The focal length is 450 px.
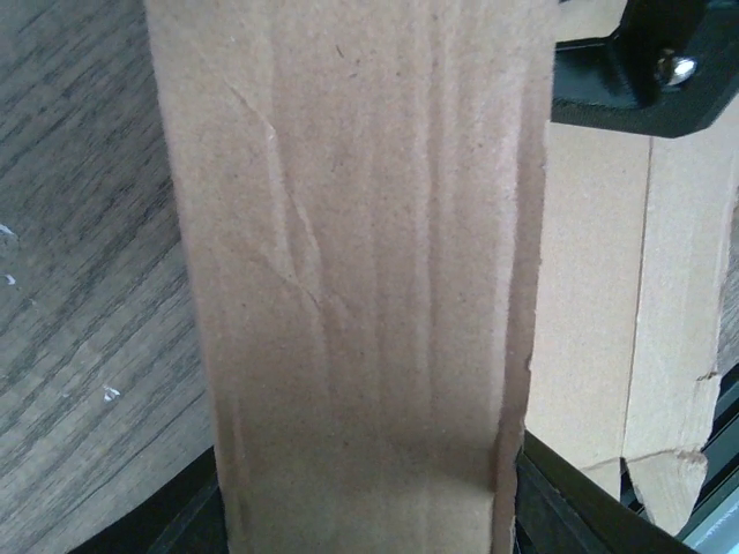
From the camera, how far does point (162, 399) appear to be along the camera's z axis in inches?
6.22

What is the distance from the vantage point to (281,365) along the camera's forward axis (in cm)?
6.3

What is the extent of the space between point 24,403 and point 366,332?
0.14 meters

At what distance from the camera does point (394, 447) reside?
0.07 meters

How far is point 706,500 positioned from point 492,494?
24.4 cm

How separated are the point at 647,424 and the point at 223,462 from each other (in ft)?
0.71

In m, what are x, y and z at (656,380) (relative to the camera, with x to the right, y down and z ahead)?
(0.133, 0.047, 0.211)

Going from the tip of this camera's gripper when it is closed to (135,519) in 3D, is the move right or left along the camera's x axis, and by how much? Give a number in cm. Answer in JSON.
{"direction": "left", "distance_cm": 3.1}

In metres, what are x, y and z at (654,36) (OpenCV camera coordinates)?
(0.052, -0.045, 0.083)

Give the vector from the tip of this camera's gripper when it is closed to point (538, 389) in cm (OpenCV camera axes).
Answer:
(7.1, 1.2, 10.0)

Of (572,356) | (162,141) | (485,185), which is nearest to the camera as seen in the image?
(485,185)

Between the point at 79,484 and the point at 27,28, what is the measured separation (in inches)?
5.74

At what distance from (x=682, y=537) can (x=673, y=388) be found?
0.304 ft

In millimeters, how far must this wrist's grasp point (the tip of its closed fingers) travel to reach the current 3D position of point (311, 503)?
28

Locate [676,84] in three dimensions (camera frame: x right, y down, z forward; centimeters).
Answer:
(5.7, -3.7, 8.5)

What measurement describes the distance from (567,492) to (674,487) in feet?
0.73

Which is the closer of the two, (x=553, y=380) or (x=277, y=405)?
(x=277, y=405)

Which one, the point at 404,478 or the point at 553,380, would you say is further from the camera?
the point at 553,380

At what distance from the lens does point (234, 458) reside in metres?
0.07

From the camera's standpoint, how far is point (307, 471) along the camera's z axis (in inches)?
2.67

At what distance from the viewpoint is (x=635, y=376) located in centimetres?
20.8

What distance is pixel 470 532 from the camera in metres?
0.07

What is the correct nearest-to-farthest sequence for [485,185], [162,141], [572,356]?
[485,185], [162,141], [572,356]

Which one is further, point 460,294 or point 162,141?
point 162,141

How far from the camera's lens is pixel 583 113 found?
3.70 inches

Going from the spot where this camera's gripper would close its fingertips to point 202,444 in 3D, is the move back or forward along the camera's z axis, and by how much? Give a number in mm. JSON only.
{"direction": "forward", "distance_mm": 71}

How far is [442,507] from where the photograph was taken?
0.07 meters
